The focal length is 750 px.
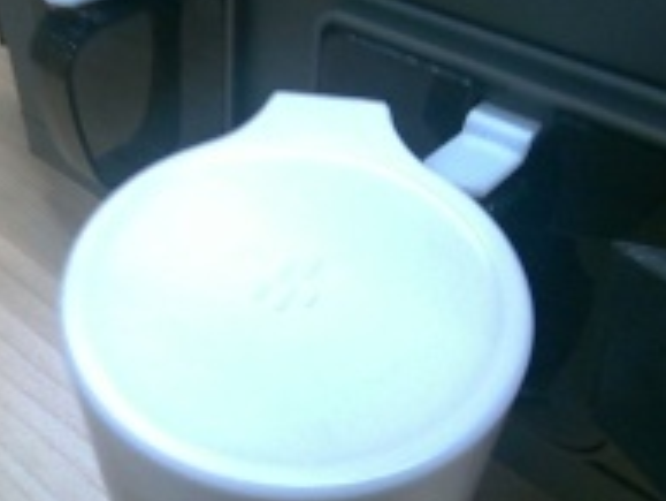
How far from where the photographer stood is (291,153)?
0.431 ft

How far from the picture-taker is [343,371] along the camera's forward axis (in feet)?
0.33

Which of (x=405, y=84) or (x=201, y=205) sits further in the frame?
(x=405, y=84)

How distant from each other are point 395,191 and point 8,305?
203 millimetres

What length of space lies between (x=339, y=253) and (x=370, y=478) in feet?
0.12

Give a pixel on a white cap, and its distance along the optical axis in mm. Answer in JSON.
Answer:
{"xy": [295, 312], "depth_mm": 108}

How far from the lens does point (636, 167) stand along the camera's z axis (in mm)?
159

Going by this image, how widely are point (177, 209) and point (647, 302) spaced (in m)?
0.07

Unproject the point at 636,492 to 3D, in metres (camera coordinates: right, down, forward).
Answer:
(0.078, 0.063, 0.215)

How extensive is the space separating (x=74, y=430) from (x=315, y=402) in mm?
170

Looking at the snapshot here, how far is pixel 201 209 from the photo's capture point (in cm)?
12.1

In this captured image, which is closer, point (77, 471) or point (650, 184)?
point (650, 184)

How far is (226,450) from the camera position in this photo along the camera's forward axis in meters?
0.09

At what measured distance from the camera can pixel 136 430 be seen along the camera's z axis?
0.09m

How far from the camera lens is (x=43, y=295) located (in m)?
0.28

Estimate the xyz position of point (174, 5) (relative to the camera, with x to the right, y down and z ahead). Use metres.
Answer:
(-0.045, -0.069, 0.206)

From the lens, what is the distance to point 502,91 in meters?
0.17

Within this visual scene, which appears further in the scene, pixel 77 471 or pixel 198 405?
pixel 77 471
